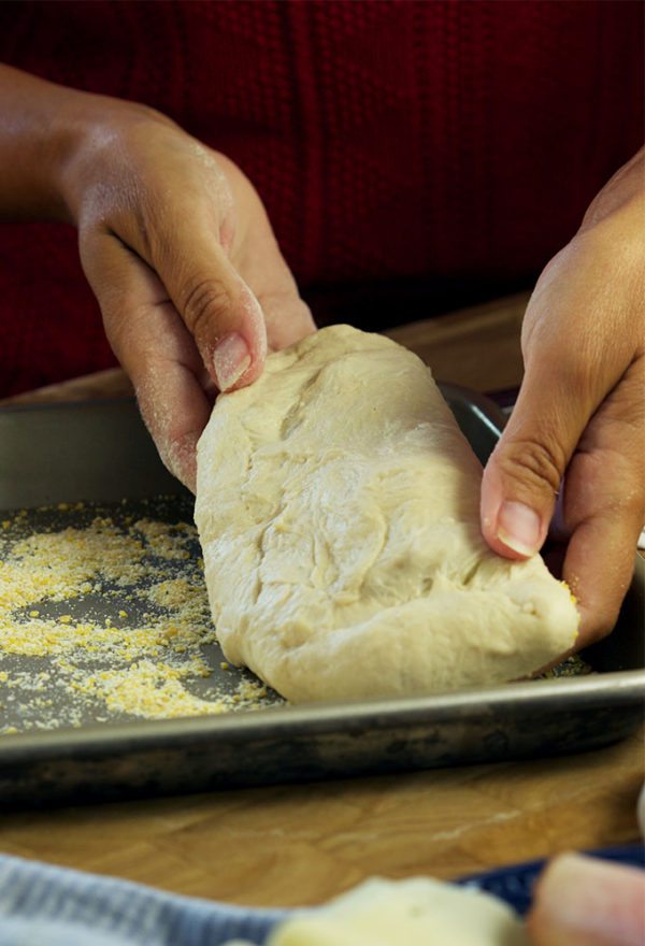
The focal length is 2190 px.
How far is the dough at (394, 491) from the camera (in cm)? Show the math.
Opposite edges: (206, 590), (570, 592)
Actual size ~ 9.9 cm
Size in pixels = sqrt((570 - 206)**2 + (592 - 590)**2) = 364 px
Depth = focal length * actual size / size in pixels = 2190 * 9.9 / 364 = 59.6 cm
